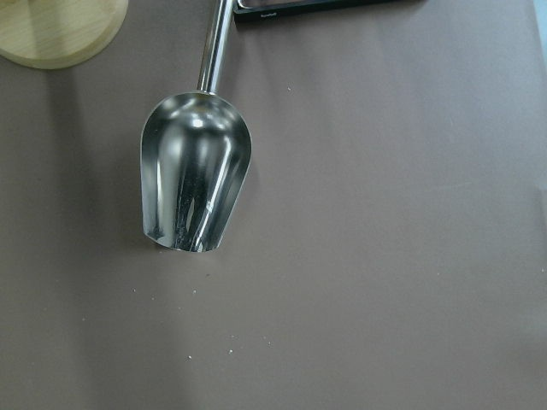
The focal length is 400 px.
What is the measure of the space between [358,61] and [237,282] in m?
0.252

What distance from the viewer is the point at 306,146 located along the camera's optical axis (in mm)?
394

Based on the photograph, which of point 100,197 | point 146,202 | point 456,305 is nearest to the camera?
point 146,202

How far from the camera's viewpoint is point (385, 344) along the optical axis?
397 mm

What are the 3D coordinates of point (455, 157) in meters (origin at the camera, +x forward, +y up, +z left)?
(0.407, 0.048, -0.187)

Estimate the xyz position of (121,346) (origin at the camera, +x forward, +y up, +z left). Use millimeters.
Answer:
(375, -136, 145)

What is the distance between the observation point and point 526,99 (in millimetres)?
414

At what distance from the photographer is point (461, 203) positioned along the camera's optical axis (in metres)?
0.406

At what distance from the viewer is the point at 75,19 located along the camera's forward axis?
367 mm

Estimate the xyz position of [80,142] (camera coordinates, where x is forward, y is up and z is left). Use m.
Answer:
(0.376, 0.059, 0.184)

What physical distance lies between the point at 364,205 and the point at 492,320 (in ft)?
0.590

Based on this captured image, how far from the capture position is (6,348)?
366mm

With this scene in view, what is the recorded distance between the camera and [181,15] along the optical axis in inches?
15.20

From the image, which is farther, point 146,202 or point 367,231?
point 367,231

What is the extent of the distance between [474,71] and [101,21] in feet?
1.225

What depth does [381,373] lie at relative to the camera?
1.299ft

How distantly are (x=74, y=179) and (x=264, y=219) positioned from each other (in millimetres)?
184

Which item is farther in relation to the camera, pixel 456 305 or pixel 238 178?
pixel 456 305

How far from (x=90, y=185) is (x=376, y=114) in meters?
0.289

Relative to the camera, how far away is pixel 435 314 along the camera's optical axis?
1.317 feet

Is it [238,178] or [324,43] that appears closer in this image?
[238,178]

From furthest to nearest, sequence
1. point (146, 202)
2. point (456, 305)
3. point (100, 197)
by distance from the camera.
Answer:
1. point (456, 305)
2. point (100, 197)
3. point (146, 202)

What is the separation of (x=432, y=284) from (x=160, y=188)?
0.930ft
